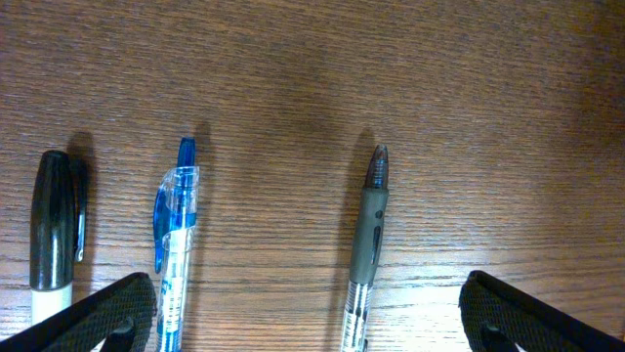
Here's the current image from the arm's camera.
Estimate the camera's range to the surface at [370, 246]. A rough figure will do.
Approximately 13 cm.
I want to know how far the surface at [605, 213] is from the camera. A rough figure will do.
15 cm from the camera.
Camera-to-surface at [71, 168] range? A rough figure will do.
Roughly 12 cm from the viewpoint.
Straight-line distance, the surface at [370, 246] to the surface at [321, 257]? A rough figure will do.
Roughly 2 cm.
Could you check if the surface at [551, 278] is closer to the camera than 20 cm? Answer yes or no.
Yes.
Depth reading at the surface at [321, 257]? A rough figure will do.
Depth: 14 cm.
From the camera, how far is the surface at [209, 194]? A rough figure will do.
The camera is 13 cm from the surface at [209, 194].
